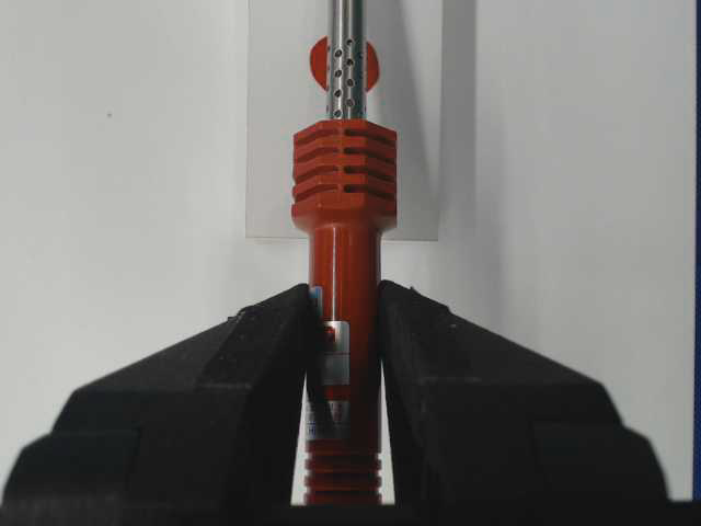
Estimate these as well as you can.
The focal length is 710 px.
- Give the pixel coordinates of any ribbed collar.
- (x=345, y=176)
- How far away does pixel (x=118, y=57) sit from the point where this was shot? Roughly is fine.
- 22 cm
